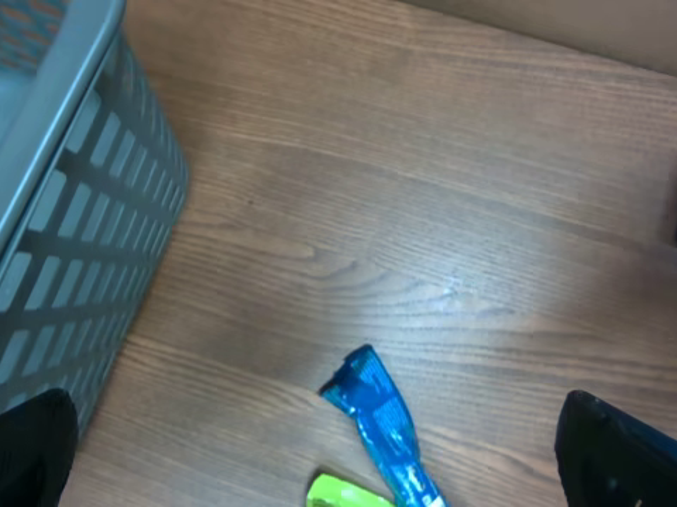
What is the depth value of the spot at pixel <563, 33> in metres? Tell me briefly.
The camera is 0.439 metres from the spot at pixel <563, 33>.
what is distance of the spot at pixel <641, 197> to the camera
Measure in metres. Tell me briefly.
The spot at pixel <641, 197> sits about 0.441 metres away.
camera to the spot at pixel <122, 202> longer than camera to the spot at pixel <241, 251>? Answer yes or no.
no
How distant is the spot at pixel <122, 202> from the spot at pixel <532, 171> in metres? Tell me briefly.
approx 0.358 metres
